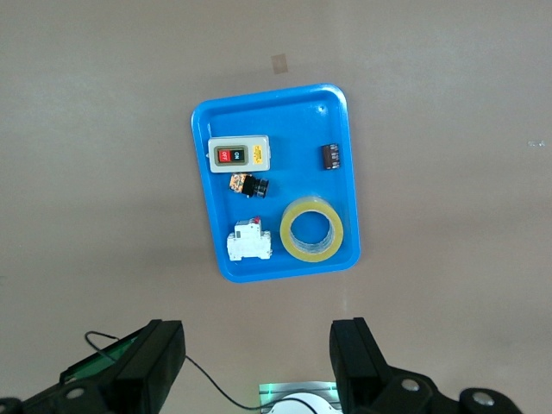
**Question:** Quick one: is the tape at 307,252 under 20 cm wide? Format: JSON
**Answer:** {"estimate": true}

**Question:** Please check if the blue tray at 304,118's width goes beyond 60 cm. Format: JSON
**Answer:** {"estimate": false}

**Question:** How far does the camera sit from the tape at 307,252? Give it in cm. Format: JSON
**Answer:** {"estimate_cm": 60.4}

